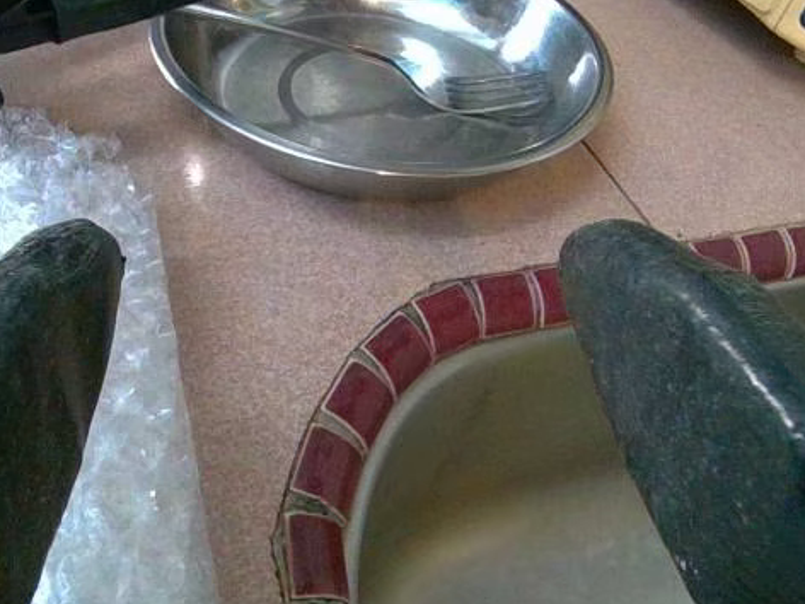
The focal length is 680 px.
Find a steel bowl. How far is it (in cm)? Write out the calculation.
Position in the image: (330, 118)
Opposite edges: (156, 55), (611, 75)
Size in the image = √((611 − 156)² + (75 − 55)²) = 455 px
Real size ≈ 15.8 cm
Distance from the camera = focal length × real size ÷ size in the image = 680 × 15.8 ÷ 455 = 23.6 cm
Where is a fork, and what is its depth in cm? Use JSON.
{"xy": [500, 92], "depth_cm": 27.1}
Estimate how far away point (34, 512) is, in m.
0.07
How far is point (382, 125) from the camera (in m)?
0.26
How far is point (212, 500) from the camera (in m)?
0.15
